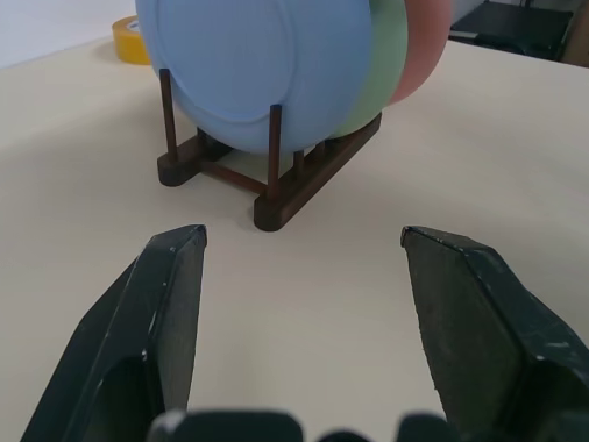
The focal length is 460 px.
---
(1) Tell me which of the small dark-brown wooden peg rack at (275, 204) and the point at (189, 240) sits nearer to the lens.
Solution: The point at (189, 240) is closer.
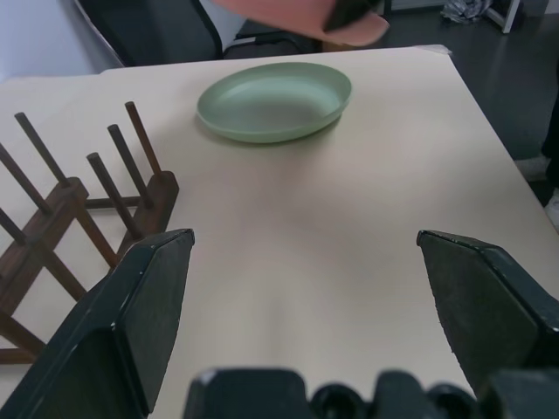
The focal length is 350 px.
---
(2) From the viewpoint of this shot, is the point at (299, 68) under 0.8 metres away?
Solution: yes
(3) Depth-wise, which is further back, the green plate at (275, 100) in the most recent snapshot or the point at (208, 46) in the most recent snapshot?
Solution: That's the point at (208, 46) in the most recent snapshot.
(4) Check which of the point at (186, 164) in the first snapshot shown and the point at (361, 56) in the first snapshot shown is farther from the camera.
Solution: The more distant is the point at (186, 164) in the first snapshot shown.
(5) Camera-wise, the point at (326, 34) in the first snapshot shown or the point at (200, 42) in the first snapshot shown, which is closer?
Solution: The point at (326, 34) in the first snapshot shown is closest.
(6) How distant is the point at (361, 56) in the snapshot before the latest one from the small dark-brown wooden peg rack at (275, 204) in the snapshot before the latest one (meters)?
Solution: That's roughly 0.115 metres.
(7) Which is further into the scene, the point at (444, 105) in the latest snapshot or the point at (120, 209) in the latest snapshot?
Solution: The point at (444, 105) in the latest snapshot is further.
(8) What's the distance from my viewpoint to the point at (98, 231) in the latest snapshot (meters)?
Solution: 0.222 metres from the camera.
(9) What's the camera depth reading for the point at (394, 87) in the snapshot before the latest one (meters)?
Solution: About 0.342 metres from the camera.
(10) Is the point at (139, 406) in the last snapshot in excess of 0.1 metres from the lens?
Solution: no
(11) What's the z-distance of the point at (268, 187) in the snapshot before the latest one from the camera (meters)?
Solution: 0.323 metres from the camera.
